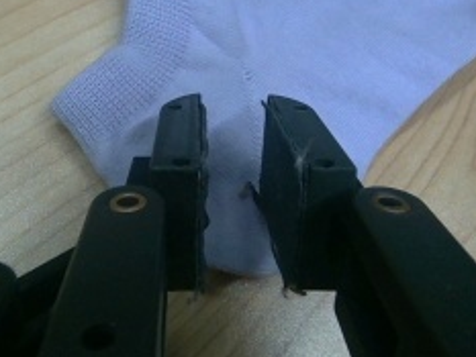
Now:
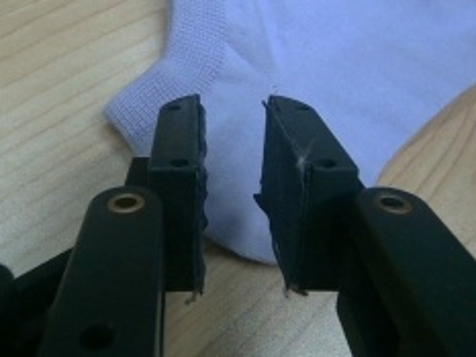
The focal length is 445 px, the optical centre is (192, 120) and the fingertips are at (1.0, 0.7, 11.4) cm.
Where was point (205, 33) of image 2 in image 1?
[167, 14]
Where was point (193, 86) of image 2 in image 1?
[153, 75]
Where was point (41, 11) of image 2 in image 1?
out of view
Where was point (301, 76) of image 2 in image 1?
[278, 59]
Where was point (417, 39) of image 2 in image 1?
[407, 13]
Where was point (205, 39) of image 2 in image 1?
[167, 21]
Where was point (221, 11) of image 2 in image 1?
out of view
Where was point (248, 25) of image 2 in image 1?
[216, 4]
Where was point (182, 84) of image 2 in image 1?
[141, 73]
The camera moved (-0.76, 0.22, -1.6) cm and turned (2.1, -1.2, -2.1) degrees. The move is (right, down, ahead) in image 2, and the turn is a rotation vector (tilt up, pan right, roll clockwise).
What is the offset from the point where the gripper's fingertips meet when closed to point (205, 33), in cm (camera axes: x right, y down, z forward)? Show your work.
In image 1: (167, 14)
Lens distortion: small
Corrected for the turn = (167, 14) rotated by (-2.1, 1.2, 2.1) degrees = (180, 31)
Parallax in x = 180 - 205 = -25 px
Pixels from centre = 180 - 192 = -12 px
Depth = (focal length × move right - pixels from centre × move ahead) / parallax = (445 × (-0.76) - (-12) × (-1.6)) / (-25) = (-338.2 - 19.2) / (-25) = -357.4 / (-25) = 14.3 cm
Right of the camera = (x - centre x) × depth / focal length = (205 - 192) × 14.3 / 445 = 0.4 cm
Down from the camera = (y - centre y) × depth / focal length = (33 - 120) × 14.3 / 445 = -2.8 cm
Offset = (right, down, depth) - fingertips = (0.4, -2.8, 14.3) - (1.0, 0.7, 11.4) = (-0.6, -3.5, 2.9) cm
Is that point where the fingertips would close? no
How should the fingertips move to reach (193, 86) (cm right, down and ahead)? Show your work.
In image 1: (153, 75)
Lens distortion: small
Corrected for the turn = (153, 75) rotated by (-2.1, 1.2, 2.1) degrees = (164, 90)
Parallax in x = 164 - 193 = -29 px
Pixels from centre = 164 - 192 = -28 px
Depth = (focal length × move right - pixels from centre × move ahead) / parallax = (445 × (-0.76) - (-28) × (-1.6)) / (-29) = (-338.2 - 44.8) / (-29) = -383 / (-29) = 13.2 cm
Right of the camera = (x - centre x) × depth / focal length = (193 - 192) × 13.2 / 445 = 0.0 cm
Down from the camera = (y - centre y) × depth / focal length = (86 - 120) × 13.2 / 445 = -1.0 cm
Offset = (right, down, depth) - fingertips = (0.0, -1.0, 13.2) - (1.0, 0.7, 11.4) = (-1.0, -1.7, 1.8) cm
Is that point where the fingertips would close? no
